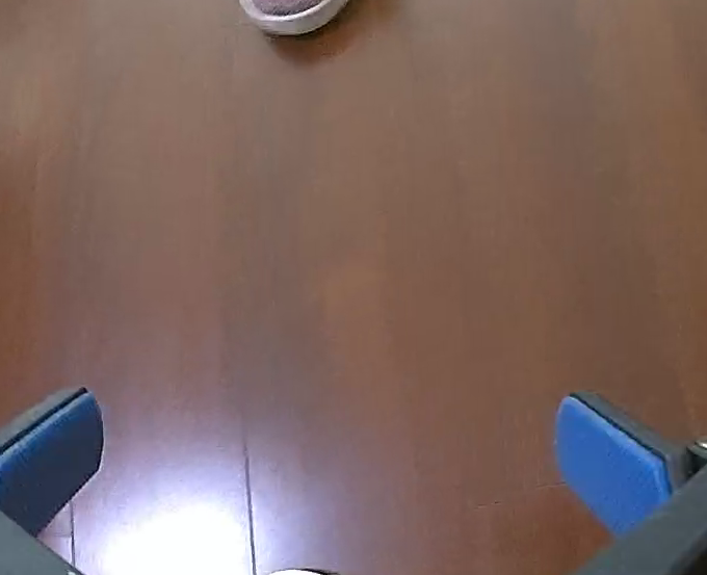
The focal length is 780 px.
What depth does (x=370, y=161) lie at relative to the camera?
0.552 m

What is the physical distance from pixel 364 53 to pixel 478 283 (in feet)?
0.681

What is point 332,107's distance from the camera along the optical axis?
57.5 cm

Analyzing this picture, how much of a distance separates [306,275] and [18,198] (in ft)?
0.927

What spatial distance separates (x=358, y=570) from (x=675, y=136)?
14.00 inches

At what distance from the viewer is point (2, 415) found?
0.569 meters

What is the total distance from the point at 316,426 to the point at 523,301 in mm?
156

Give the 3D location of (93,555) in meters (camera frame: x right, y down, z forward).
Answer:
(-0.184, 0.195, 0.515)

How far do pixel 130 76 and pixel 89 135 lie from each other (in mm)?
63

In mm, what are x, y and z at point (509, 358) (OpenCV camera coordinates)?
(99, 45, 485)

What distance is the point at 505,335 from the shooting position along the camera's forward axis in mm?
490

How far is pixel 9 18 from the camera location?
0.712 metres

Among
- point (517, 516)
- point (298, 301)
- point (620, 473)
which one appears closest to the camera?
point (620, 473)

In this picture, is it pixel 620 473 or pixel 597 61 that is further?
pixel 597 61

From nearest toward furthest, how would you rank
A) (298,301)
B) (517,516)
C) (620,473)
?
(620,473) → (517,516) → (298,301)

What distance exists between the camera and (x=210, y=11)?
0.639 m

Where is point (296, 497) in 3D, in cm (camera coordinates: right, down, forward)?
(-3.6, 13.6, 49.2)

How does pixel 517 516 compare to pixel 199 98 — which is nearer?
pixel 517 516

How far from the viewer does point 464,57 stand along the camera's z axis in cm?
55.9

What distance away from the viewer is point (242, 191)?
572 millimetres

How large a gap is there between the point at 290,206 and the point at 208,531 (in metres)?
0.236

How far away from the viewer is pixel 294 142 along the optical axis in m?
0.574
